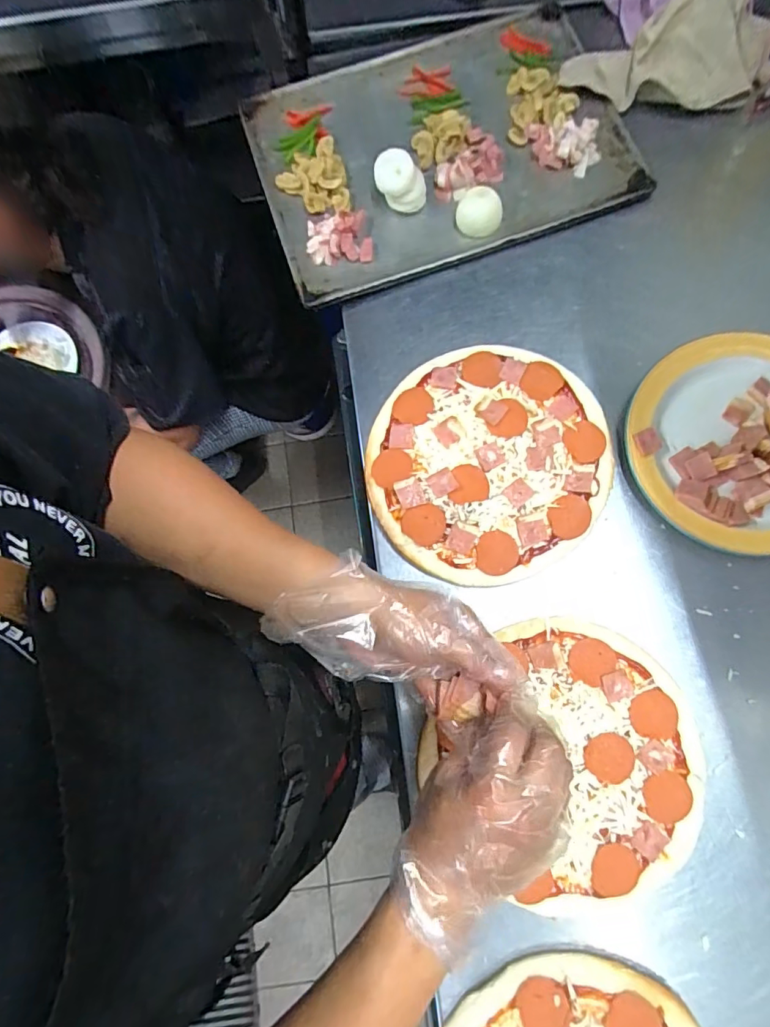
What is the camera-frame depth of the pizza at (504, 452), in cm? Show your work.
Edge pixels: (364, 466), (614, 466)
Physical size across the view ~ 26.8 cm
Size in the image = 614 - 364 = 250 px
Focal length ~ 490 px
Distance from the camera = focal length * physical size / size in the image = 490 * 26.8 / 250 = 52.5 cm
